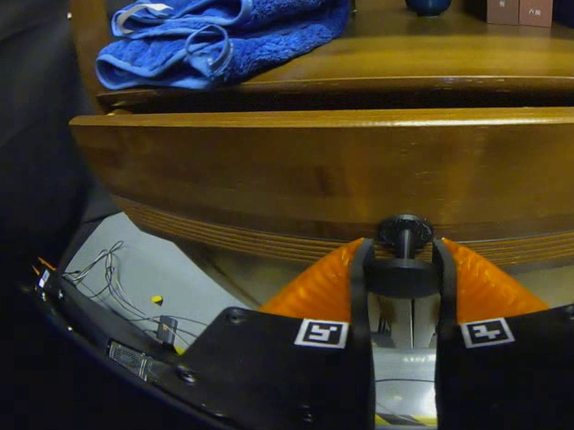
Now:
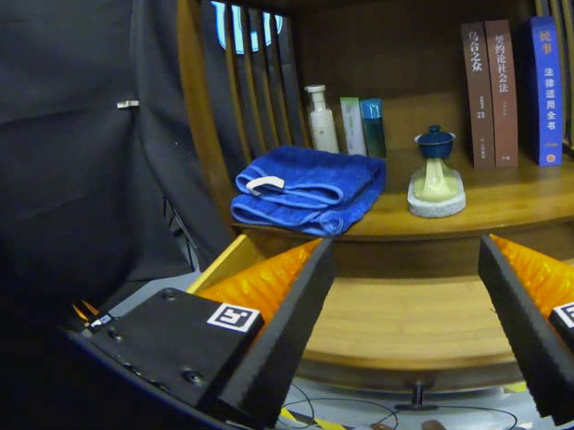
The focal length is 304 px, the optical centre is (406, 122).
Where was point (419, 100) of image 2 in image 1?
out of view
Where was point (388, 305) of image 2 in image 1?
hidden
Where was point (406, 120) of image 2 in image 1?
out of view
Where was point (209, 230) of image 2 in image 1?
hidden
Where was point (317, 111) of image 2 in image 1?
out of view
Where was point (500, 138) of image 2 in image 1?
out of view
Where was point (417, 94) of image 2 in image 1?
out of view
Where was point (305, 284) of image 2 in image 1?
on the gripper
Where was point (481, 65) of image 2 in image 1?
out of view
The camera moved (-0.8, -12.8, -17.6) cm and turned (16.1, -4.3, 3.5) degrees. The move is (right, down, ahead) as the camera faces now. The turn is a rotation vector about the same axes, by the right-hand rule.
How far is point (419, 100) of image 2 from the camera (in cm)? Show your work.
In image 1: out of view, so can't triangulate
Depth ≈ 65.2 cm
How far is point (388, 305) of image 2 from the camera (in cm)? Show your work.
In image 1: hidden, so can't triangulate
Depth ≈ 33.2 cm
